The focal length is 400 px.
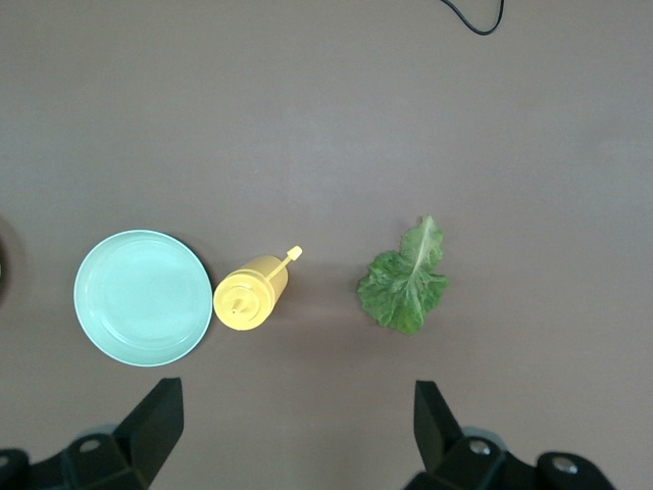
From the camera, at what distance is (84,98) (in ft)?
1.825

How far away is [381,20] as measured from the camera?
54.5cm

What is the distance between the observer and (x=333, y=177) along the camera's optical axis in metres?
0.567

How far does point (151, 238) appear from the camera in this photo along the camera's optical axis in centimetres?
55.8

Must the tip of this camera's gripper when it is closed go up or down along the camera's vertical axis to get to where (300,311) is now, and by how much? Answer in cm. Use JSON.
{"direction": "down", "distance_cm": 3.7}

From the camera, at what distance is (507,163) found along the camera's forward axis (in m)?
0.564

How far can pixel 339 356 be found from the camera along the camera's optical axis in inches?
23.35

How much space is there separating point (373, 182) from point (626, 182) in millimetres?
368

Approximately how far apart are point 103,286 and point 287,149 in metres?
0.333

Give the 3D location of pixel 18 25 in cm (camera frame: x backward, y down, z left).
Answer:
(-54.7, -30.8, 43.1)

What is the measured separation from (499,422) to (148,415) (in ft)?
2.025

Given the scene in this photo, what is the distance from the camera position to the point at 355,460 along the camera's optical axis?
0.609 m

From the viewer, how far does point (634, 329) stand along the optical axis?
588 mm

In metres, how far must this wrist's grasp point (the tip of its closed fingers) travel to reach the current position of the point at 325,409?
0.477

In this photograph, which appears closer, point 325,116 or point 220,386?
point 325,116

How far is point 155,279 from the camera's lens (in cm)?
57.4

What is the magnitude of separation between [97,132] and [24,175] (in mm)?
125

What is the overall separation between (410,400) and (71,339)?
20.54 inches

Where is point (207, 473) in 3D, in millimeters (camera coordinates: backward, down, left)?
(-612, 354, 190)

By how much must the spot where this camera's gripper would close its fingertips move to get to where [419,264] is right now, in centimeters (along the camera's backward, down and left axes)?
(-40.1, -3.4, -14.0)

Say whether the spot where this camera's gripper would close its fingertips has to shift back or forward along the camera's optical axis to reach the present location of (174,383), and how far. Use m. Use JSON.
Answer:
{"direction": "back", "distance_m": 0.020}

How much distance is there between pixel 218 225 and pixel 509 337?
1.519 ft

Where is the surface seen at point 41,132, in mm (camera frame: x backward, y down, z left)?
(-561, -164, 413)

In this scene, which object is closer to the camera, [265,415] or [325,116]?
[325,116]
